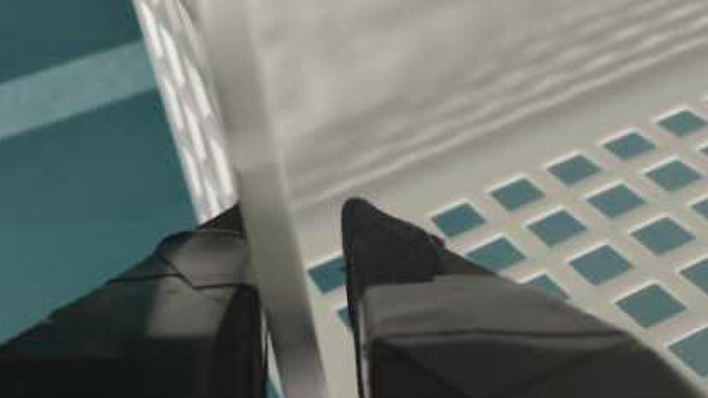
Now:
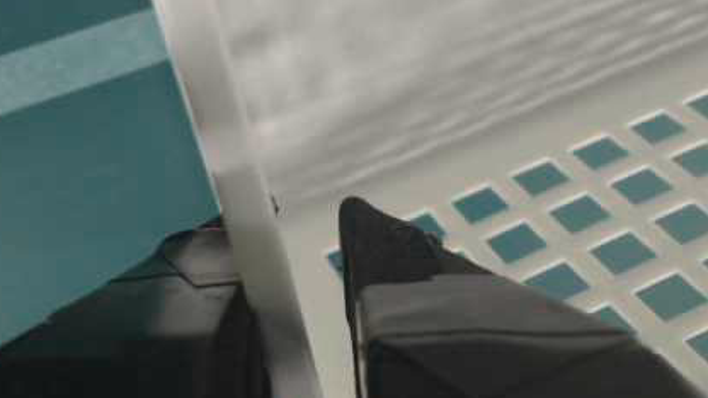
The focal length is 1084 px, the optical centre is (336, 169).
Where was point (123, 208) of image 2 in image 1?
[100, 231]
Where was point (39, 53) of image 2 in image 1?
[26, 85]
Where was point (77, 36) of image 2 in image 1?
[62, 69]
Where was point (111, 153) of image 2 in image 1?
[90, 180]
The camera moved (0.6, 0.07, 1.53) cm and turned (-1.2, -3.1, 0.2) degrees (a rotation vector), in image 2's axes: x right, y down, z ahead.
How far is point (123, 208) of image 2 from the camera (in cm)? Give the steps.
In image 1: (100, 231)
Lens distortion: small
Without the rotation = (100, 231) rotated by (1.2, 3.1, -0.2) degrees = (161, 208)
Disparity in x = 161 - 123 = 38 px
Pixels from centre = 161 - 336 = -175 px
Depth = (focal length * move right - pixels from centre * move ahead) / disparity = (1084 * 0.6 - (-175) * 1.53) / 38 = (650.4 - (-267.75)) / 38 = 918.15 / 38 = 24.2 cm
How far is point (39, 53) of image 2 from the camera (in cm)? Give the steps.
In image 1: (26, 85)
Lens distortion: small
Without the rotation = (26, 85) rotated by (1.2, 3.1, -0.2) degrees = (88, 64)
Disparity in x = 88 - 39 = 49 px
Pixels from centre = 88 - 336 = -248 px
Depth = (focal length * move right - pixels from centre * move ahead) / disparity = (1084 * 0.6 - (-248) * 1.53) / 49 = (650.4 - (-379.44)) / 49 = 1029.84 / 49 = 21.0 cm
